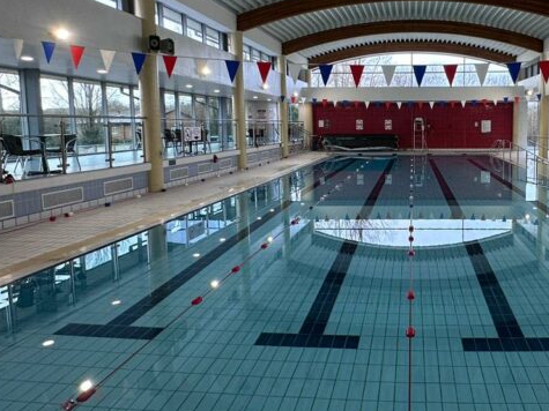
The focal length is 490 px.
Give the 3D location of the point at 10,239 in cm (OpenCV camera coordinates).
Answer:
(-259, 31, 595)

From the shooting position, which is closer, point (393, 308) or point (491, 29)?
point (393, 308)

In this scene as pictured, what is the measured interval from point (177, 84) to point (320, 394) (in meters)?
10.7

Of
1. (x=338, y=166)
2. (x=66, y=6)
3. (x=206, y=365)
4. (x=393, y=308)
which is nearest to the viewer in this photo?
(x=206, y=365)

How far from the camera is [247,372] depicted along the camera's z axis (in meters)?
2.65

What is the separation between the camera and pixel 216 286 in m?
4.07

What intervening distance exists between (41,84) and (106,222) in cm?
498

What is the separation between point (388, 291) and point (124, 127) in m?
7.38

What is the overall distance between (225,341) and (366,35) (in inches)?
545

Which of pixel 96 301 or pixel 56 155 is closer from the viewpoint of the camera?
pixel 96 301

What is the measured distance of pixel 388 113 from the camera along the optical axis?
20.1 metres

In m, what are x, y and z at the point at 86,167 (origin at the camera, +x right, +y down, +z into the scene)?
(-2.64, -0.61, 8.18)

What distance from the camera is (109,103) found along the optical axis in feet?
39.9

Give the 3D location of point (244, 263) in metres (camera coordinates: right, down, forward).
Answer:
(-0.20, 0.51, 4.65)

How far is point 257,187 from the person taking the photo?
9592 millimetres

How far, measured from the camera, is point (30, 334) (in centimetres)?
344

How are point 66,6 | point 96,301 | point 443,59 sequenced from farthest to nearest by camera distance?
point 443,59
point 66,6
point 96,301

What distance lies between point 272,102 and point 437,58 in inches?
318

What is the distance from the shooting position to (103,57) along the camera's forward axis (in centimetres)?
794

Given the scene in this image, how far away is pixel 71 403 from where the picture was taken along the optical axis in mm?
2525

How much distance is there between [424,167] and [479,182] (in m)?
3.43

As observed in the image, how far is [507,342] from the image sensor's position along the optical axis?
266cm

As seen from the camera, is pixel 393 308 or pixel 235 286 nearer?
pixel 393 308
